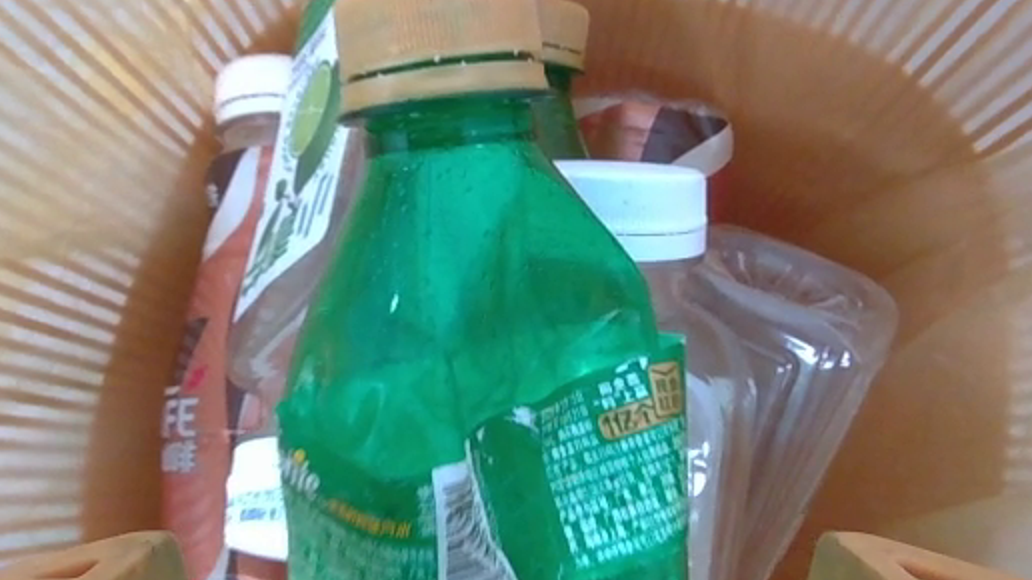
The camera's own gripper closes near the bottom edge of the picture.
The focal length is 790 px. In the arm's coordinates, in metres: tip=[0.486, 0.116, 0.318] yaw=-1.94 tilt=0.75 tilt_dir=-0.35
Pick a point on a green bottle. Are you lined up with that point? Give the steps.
Green bottle: at (475, 471)
Spot straight below the gripper: (498, 565)
Gap right in the picture ≈ -0.002 m
Gap up in the picture ≈ 0.012 m
Picture right, in the arm's axes = (cos(yaw), sin(yaw)) = (cos(-1.94), sin(-1.94)) = (-0.361, -0.933)
Picture up, in the arm's axes = (-sin(yaw), cos(yaw)) = (0.933, -0.361)
Move = gap right × picture right + gap up × picture up = -0.002 × (-0.361, -0.933) + 0.012 × (0.933, -0.361) = (0.012, -0.002) m
Goal = tip + move = (0.486, 0.116) + (0.012, -0.002) = (0.498, 0.114) m
Length of the move = √(0.012² + (-0.002)²) = 0.012 m
Lined up (within 0.02 m)? 0.012 < 0.02, so yes
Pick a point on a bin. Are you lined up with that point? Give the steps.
Bin: at (817, 51)
Spot straight below the gripper: (498, 565)
Gap right in the picture ≈ 0.090 m
Gap up in the picture ≈ 0.136 m
Picture right, in the arm's axes = (cos(yaw), sin(yaw)) = (cos(-1.94), sin(-1.94)) = (-0.361, -0.933)
Picture up, in the arm's axes = (-sin(yaw), cos(yaw)) = (0.933, -0.361)
Move = gap right × picture right + gap up × picture up = 0.090 × (-0.361, -0.933) + 0.136 × (0.933, -0.361) = (0.094, -0.133) m
Goal = tip + move = (0.486, 0.116) + (0.094, -0.133) = (0.580, -0.017) m
Length of the move = √(0.094² + (-0.133)²) = 0.163 m
Lined up (within 0.02 m)? 0.163 ≥ 0.02, so no
